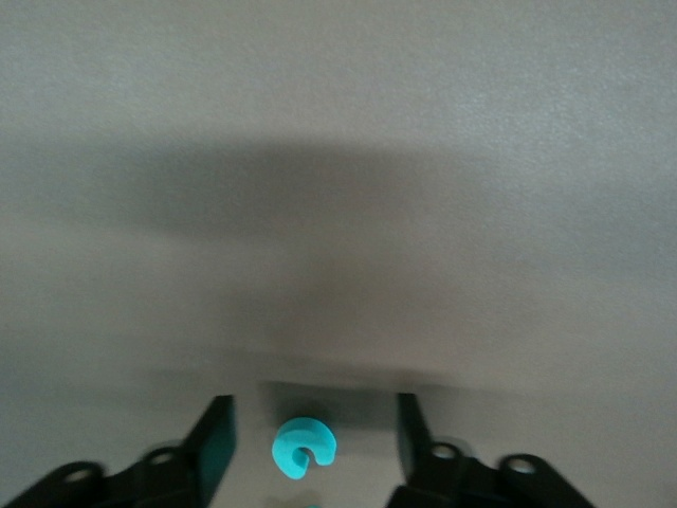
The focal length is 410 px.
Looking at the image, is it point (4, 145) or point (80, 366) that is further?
point (80, 366)

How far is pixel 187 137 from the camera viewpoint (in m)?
0.14

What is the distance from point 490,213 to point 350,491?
131 millimetres

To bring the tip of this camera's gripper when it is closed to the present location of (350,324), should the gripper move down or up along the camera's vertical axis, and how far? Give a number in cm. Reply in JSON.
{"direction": "up", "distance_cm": 3.7}

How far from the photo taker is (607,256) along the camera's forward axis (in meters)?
0.14

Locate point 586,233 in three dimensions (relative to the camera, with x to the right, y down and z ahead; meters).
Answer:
(0.083, -0.009, 0.139)

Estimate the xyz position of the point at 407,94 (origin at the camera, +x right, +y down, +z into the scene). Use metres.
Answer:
(0.021, -0.053, 0.133)

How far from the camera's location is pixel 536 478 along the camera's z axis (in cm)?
9.9

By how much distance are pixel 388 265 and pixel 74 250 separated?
12.2 centimetres

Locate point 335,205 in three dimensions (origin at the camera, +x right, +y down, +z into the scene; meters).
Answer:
(-0.002, -0.019, 0.145)

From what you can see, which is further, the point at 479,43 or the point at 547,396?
the point at 547,396

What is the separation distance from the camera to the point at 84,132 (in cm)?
14.7

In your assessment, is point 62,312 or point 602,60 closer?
point 602,60

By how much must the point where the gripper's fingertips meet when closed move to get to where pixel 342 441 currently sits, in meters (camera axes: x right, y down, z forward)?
(0.010, 0.014, 0.006)

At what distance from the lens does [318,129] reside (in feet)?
0.45

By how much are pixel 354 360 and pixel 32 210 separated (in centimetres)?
13.8

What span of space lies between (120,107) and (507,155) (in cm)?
13.4

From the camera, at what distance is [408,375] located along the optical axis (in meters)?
0.16

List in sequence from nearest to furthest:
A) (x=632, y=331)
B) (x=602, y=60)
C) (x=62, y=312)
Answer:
1. (x=602, y=60)
2. (x=632, y=331)
3. (x=62, y=312)

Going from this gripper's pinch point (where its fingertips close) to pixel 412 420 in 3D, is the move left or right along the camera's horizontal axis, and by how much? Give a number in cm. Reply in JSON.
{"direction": "right", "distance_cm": 3.3}

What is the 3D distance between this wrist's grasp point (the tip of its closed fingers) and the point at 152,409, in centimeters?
7.2

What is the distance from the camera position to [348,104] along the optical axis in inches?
5.32

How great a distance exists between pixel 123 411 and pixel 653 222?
21.9 cm

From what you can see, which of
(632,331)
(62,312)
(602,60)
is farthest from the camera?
(62,312)

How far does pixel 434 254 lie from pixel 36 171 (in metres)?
0.15

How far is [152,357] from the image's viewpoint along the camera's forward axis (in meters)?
0.17

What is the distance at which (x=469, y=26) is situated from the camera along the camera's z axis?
12.6 centimetres
